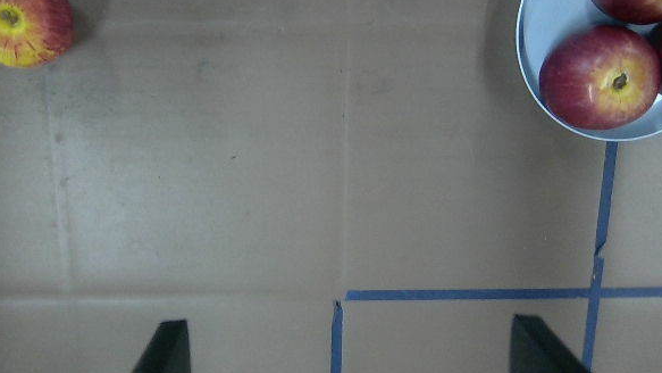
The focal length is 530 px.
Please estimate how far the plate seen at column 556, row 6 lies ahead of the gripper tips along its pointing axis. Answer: 287 mm
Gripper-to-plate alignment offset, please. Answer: Right 189 mm / up 139 mm
